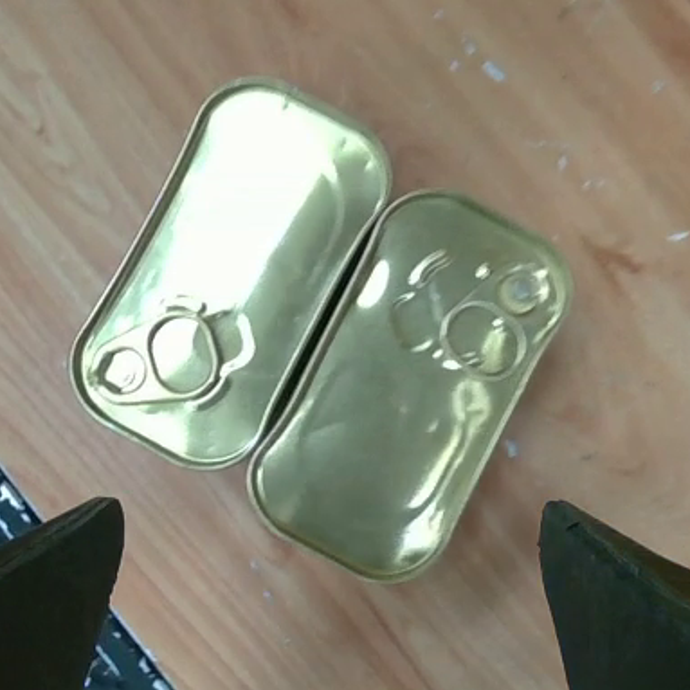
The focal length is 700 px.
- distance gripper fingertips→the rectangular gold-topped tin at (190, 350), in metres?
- Estimated at 0.064 metres.
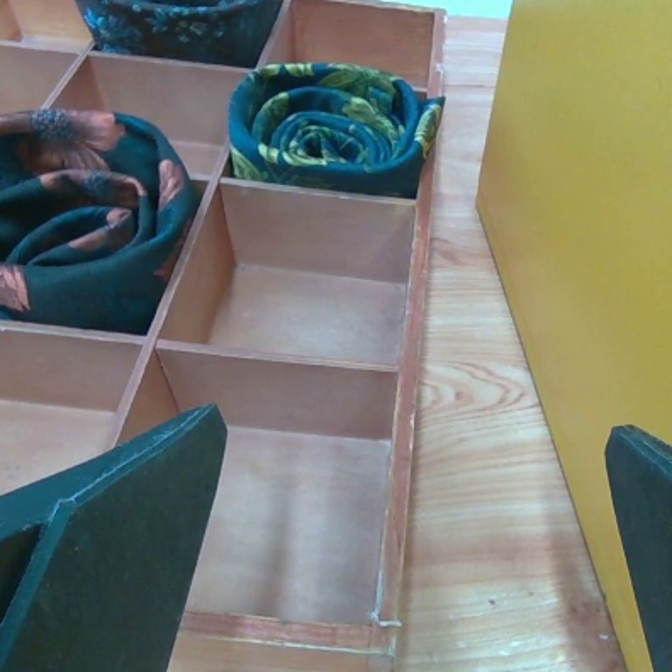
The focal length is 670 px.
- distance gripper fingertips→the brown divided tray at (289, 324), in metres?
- Estimated at 0.149 metres.
